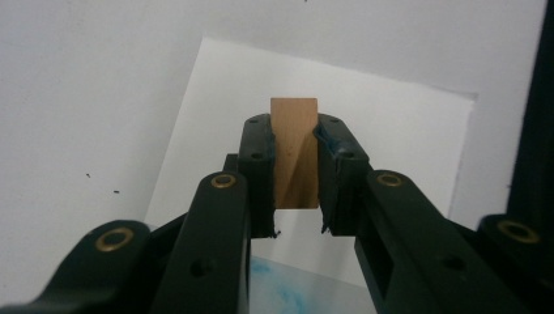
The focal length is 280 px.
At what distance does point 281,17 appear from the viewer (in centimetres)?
15.6

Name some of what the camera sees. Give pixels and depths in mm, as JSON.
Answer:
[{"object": "small brown wooden block", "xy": [294, 148], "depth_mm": 104}, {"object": "paper sheet", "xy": [404, 138], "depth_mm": 145}]

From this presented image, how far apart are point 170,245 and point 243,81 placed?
10.4cm

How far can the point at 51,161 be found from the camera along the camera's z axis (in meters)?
0.153

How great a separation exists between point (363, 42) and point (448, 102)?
5.4 centimetres

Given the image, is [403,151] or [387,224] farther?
[403,151]

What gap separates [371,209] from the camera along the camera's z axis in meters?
0.073

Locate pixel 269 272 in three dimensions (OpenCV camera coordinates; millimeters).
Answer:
(-3, 58, 140)

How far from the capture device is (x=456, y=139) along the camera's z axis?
0.469ft

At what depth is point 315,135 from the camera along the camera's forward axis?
10.1cm

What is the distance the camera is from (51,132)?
155 millimetres

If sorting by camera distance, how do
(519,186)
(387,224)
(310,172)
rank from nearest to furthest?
(387,224) < (310,172) < (519,186)

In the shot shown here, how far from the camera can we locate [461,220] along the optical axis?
138 mm

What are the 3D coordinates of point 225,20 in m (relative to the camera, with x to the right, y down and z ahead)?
(-0.028, -0.076, 0.158)

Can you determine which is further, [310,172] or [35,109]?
[35,109]

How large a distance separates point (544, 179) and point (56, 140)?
0.834ft

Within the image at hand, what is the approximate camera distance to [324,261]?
0.140 metres

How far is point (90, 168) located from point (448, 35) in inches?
8.06
